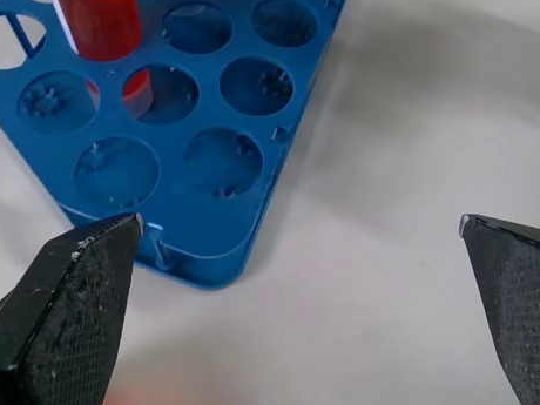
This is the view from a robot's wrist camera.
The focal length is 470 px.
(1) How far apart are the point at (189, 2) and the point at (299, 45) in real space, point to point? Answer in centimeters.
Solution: Around 4.8 cm.
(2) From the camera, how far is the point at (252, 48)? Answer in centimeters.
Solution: Its depth is about 18.0 cm.
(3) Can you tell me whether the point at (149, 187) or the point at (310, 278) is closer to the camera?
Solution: The point at (149, 187) is the nearer one.
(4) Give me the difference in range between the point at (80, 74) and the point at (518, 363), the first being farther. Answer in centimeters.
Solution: I'd say 8.7 cm.
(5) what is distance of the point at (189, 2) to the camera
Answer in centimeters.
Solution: 18.6 cm, roughly.
